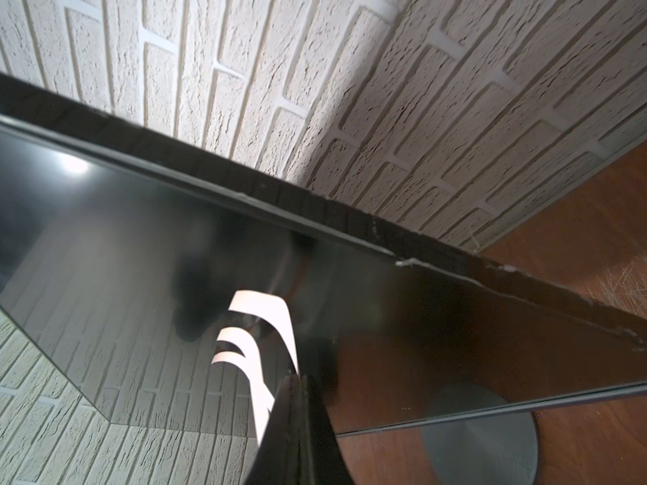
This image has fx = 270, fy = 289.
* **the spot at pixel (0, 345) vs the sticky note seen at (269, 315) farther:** the spot at pixel (0, 345)
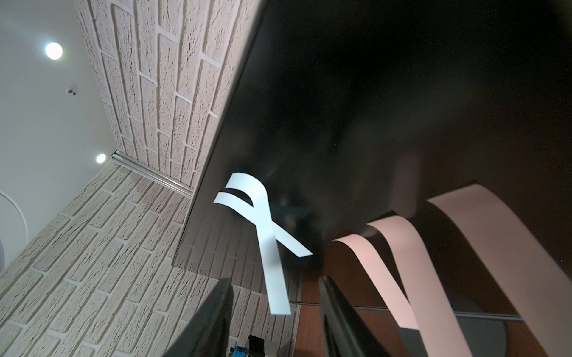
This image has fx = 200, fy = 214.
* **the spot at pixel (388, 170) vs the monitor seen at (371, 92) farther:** the spot at pixel (388, 170)
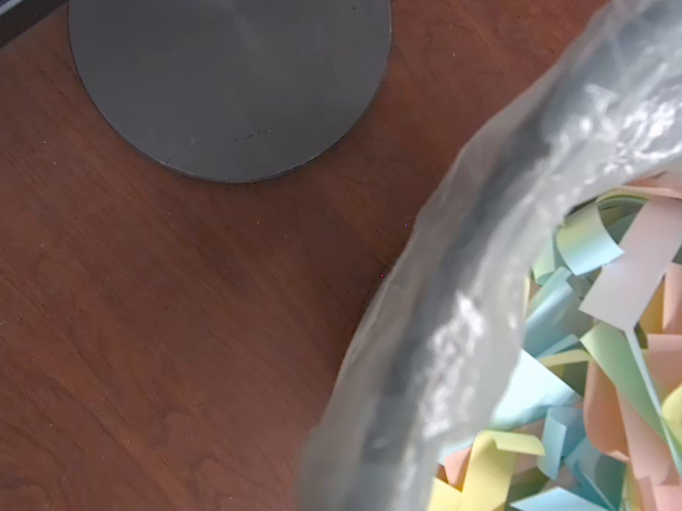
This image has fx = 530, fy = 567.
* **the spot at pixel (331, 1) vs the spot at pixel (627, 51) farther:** the spot at pixel (331, 1)
